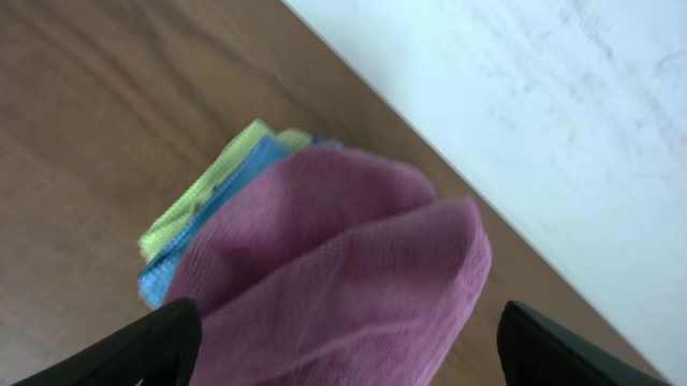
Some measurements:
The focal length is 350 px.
How far sideways must you move the gripper to be aligned with the lime-green cloth near 167,225? No need to be exact. Don't use digits.
=> Left: four inches
How far is the blue cloth near 271,151 from the end of the gripper fingers? No need to be exact. Don't use digits.
=> Five inches
